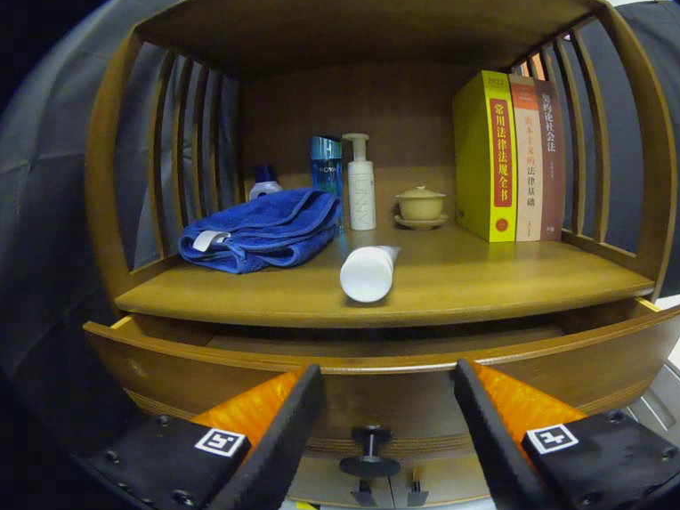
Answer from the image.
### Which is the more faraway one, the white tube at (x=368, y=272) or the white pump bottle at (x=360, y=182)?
the white pump bottle

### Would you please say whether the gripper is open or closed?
The gripper is open.

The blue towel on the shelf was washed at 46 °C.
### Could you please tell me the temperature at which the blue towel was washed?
46 °C

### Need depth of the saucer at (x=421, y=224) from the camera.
approx. 431 mm

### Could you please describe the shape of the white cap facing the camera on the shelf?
Round

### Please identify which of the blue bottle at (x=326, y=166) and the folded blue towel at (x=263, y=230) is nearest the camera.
the folded blue towel

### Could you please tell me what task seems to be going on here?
The gripper seems to be opening or closing the wooden drawer, or putting something into or taking something out of it.

